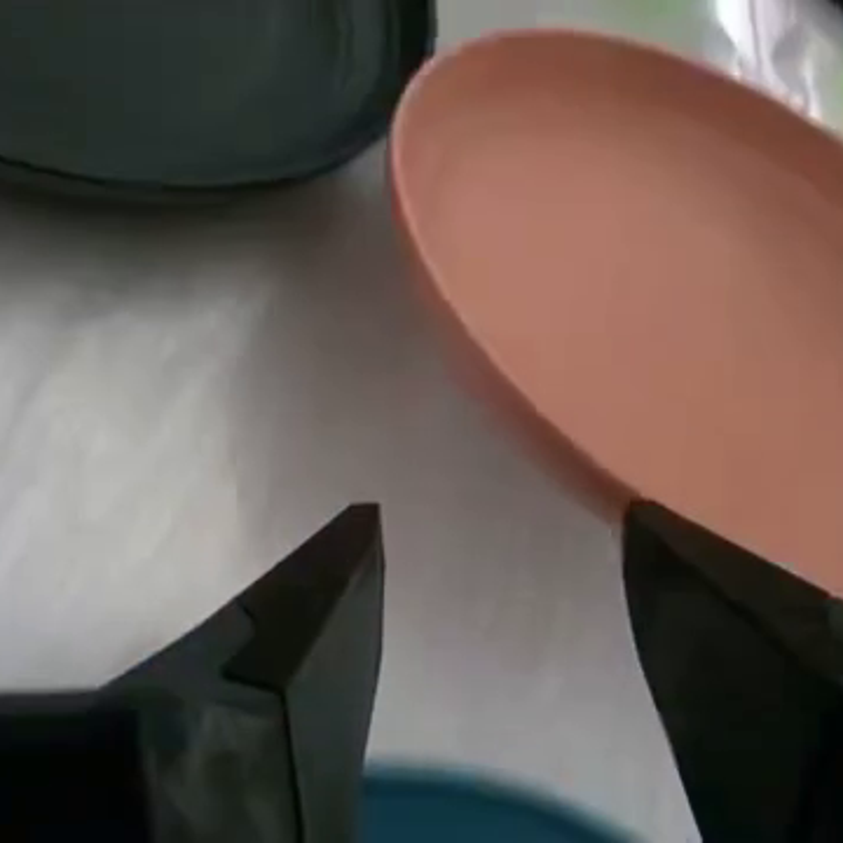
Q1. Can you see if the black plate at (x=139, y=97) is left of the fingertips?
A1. Yes.

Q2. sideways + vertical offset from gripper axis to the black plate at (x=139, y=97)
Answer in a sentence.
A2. Go 8.3 centimeters to the left and 6.6 centimeters up.

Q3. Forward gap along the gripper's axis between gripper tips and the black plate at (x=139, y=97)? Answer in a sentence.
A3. That'd be 10.9 centimeters.

